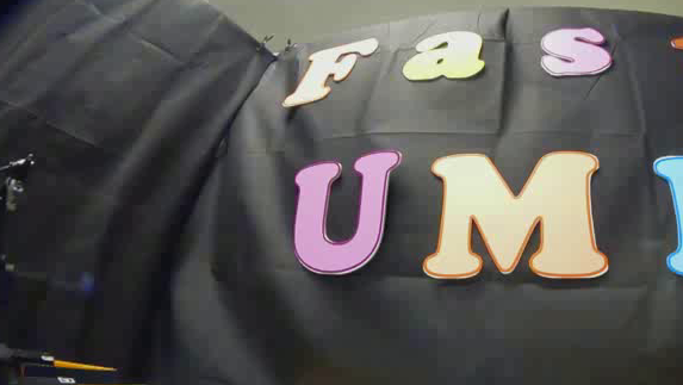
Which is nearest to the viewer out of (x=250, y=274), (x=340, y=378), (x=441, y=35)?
(x=340, y=378)

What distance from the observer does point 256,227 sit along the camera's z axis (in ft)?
3.275

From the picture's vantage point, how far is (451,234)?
0.754 metres

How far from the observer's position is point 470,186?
79.5 centimetres

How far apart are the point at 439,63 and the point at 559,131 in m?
0.436

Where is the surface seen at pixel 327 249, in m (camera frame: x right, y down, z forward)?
(-0.033, 0.144, 0.862)

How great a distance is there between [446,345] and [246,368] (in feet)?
1.724

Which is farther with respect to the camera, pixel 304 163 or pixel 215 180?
pixel 215 180

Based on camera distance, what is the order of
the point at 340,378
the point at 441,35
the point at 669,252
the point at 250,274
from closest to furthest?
the point at 669,252 → the point at 340,378 → the point at 250,274 → the point at 441,35

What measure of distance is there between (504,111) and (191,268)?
979 mm

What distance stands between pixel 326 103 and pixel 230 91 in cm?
39.5

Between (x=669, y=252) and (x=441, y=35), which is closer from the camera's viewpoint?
(x=669, y=252)

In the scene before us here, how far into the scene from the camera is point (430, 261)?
0.745 meters

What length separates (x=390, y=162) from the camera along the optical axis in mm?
882

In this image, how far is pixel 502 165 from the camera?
0.796m

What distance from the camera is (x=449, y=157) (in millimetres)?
854

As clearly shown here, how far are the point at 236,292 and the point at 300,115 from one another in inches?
23.19

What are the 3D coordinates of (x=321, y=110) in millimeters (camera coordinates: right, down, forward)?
(-75, -275, 1110)

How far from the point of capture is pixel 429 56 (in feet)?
3.538

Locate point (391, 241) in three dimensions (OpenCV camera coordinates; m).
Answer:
(0.108, 0.119, 0.808)

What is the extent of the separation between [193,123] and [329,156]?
505 millimetres

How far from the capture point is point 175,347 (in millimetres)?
978

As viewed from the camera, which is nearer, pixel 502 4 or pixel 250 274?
pixel 250 274
